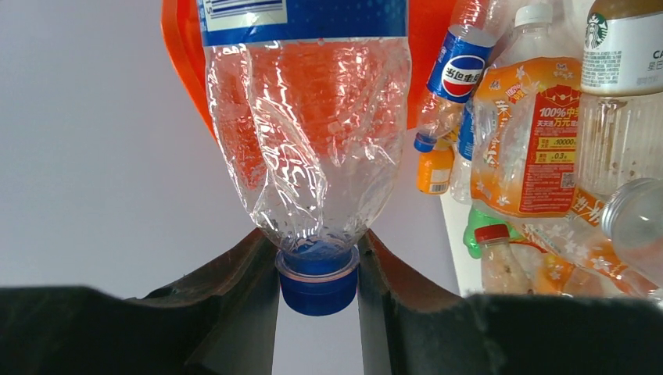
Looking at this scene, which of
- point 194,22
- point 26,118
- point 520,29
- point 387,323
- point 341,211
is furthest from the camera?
point 26,118

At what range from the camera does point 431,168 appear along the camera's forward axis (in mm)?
626

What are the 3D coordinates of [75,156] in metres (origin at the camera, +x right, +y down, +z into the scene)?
(-0.496, -0.068, 0.653)

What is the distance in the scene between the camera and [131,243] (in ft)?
2.29

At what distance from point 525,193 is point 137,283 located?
73.8 cm

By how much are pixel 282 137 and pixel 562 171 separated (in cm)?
30.1

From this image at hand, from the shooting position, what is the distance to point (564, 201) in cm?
30.1

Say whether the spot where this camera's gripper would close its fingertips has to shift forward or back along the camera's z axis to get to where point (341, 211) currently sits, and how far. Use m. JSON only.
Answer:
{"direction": "back", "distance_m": 0.057}

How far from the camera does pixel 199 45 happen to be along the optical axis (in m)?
0.36

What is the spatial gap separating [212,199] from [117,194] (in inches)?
7.33

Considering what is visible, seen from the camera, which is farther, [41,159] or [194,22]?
[41,159]

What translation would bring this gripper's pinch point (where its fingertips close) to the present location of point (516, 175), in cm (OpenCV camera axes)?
(17.2, -3.1, 15.0)

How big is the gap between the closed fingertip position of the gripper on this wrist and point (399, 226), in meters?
0.64

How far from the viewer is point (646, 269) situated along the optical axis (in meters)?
0.24

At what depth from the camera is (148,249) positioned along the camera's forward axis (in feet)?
2.31

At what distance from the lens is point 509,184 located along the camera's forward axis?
0.31m

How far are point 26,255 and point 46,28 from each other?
44.0 cm

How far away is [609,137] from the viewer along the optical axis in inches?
9.48

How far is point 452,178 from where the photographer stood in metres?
0.63

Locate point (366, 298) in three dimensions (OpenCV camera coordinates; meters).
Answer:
(0.010, 0.031, 0.096)

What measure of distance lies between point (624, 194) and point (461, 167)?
0.24 meters

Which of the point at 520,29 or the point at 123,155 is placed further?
the point at 123,155

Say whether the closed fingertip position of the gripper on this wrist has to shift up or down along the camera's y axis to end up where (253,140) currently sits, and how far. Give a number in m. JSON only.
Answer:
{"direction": "up", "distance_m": 0.030}

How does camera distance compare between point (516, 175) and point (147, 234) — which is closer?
point (516, 175)

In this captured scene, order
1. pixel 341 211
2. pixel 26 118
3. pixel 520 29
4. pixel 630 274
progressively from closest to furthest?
pixel 341 211
pixel 630 274
pixel 520 29
pixel 26 118

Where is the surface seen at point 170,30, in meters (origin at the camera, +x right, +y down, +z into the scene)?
(-0.166, -0.167, 0.348)
